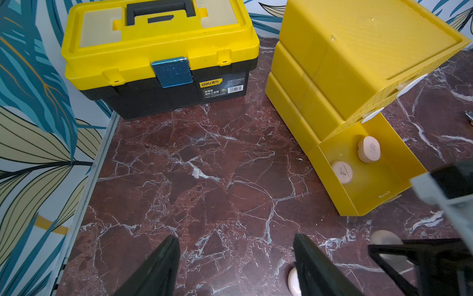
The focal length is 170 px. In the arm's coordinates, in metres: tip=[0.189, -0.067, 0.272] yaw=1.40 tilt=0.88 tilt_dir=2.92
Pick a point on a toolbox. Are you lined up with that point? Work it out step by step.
Toolbox: at (158, 56)
Going straight down, the gripper lands at: (228, 228)
Gap right in the picture ≈ -0.134 m
Gap up in the picture ≈ 0.268 m
Picture right, in the arm's axes = (cos(yaw), sin(yaw)) = (cos(1.40), sin(1.40)) = (0.170, 0.985)
Picture up, in the arm's axes = (-sin(yaw), cos(yaw)) = (-0.985, 0.170)
Move = gap right × picture right + gap up × picture up = -0.134 × (0.170, 0.985) + 0.268 × (-0.985, 0.170) = (-0.287, -0.086) m
Target = tip + move = (0.189, -0.067) + (-0.287, -0.086) = (-0.098, -0.153) m
Length of the move = √((-0.287)² + (-0.086)²) = 0.300 m
Lined up (within 0.02 m)? 0.300 ≥ 0.02, so no
